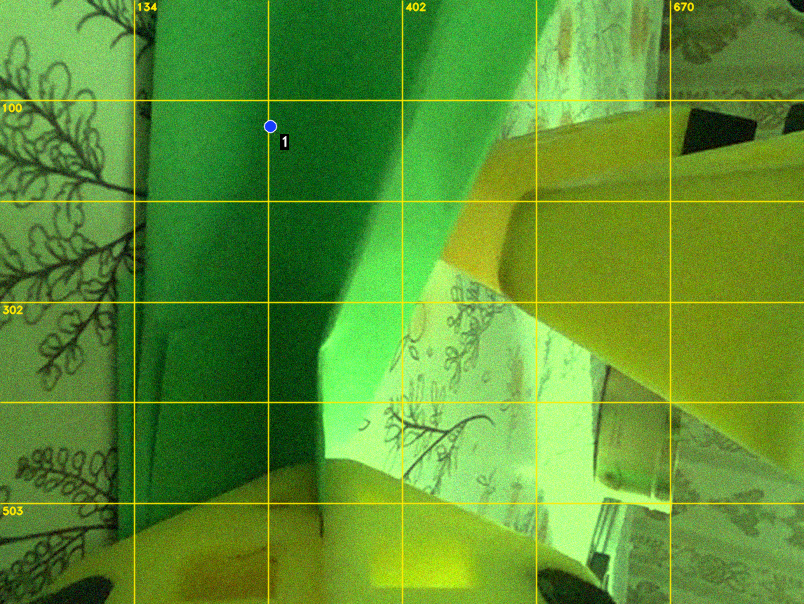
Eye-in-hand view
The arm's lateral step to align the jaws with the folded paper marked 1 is 0.3 inches to the left.
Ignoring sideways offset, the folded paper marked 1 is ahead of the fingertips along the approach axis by 0.5 inches.
